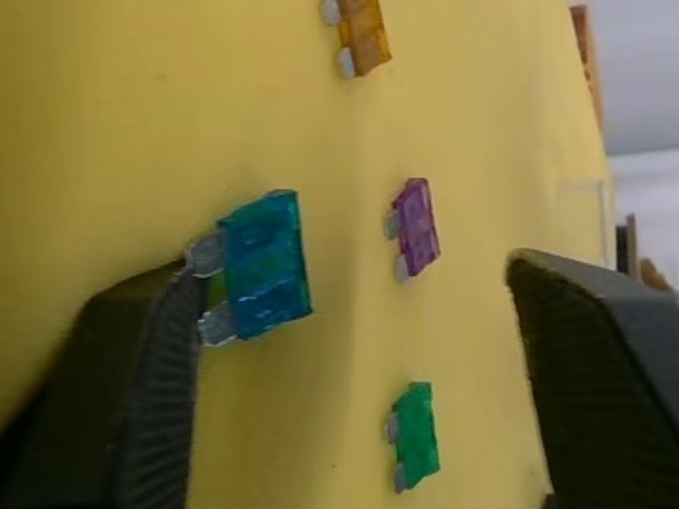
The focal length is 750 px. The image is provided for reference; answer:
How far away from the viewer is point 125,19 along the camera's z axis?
0.083 meters

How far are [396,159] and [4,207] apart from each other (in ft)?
0.335

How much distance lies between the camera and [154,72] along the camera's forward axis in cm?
8.7

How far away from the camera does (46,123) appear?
0.238 ft

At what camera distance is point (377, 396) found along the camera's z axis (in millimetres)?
141

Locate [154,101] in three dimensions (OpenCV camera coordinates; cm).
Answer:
(-2.2, -1.8, 8.7)

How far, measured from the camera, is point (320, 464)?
4.59 inches

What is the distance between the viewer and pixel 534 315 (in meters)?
0.092

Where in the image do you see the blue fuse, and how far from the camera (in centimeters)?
[260,263], 9.8 centimeters

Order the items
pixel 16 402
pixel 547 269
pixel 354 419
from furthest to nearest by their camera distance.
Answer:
pixel 354 419, pixel 547 269, pixel 16 402

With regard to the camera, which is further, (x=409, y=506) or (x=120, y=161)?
(x=409, y=506)

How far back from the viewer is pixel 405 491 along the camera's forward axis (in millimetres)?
148

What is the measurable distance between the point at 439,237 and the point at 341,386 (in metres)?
0.054

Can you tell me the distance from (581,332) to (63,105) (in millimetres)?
58

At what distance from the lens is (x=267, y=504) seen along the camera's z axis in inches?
4.01

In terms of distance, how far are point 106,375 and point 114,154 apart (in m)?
0.029

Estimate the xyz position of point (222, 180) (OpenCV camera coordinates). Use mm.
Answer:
(-16, -10, 100)

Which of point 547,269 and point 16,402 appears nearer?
point 16,402
